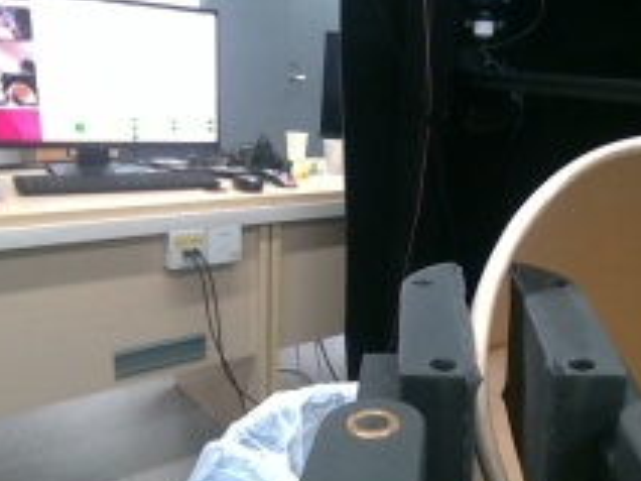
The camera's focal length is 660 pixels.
The depth of point (627, 43) is 3.6 feet.
Compared with point (476, 7), point (285, 95) is farther from the lens by 10.7 feet.
Between point (140, 440) and point (237, 304), the one lying at greater depth is point (140, 440).
Of point (328, 349) and point (107, 304), the one with the larger depth is point (328, 349).
The segment joining point (285, 95) and point (476, 7) has a length of 11.0 feet.
